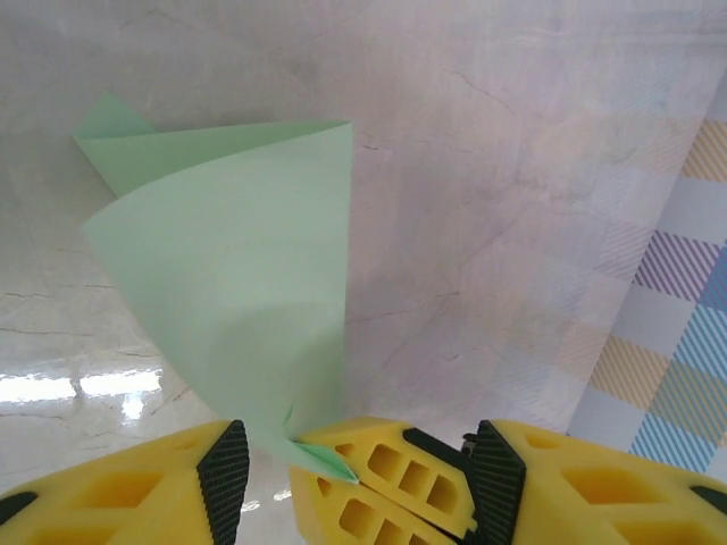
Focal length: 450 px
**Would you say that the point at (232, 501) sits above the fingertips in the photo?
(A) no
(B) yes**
(A) no

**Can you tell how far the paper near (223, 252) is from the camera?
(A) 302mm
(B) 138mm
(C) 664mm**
(B) 138mm

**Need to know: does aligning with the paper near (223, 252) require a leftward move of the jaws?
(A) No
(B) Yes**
(B) Yes

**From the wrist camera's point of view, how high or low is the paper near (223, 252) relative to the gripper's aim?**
18mm up

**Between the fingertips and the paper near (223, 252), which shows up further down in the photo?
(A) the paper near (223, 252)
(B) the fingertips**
(B) the fingertips

